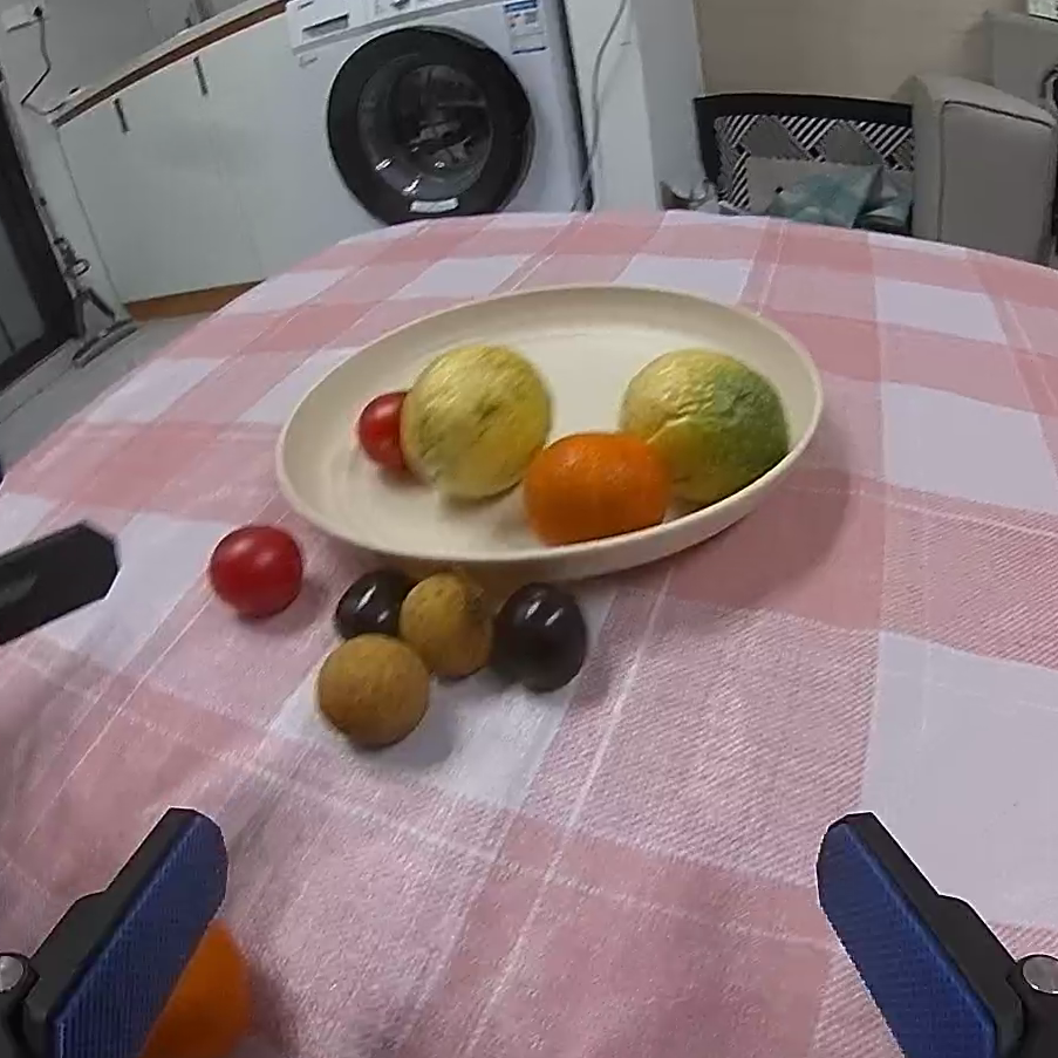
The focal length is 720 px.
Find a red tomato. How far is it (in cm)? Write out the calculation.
Pixel: (257, 566)
Edges: (255, 526), (255, 616)
Size in pixels = 616 − 526 = 90 px
Actual size ≈ 2.8 cm
Depth = focal length × actual size / size in pixels = 720 × 2.8 / 90 = 22.4 cm
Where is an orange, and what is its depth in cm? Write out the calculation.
Pixel: (589, 486)
Edges: (525, 498), (667, 470)
Size in pixels = √((667 − 525)² + (498 − 470)²) = 145 px
Actual size ≈ 4.0 cm
Depth = focal length × actual size / size in pixels = 720 × 4.0 / 145 = 19.9 cm
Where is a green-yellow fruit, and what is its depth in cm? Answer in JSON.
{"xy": [712, 417], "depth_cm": 19.2}
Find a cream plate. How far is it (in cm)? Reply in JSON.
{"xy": [589, 339], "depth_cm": 31.2}
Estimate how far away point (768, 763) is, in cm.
16.1
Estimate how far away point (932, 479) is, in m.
0.22
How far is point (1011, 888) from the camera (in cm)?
12.5
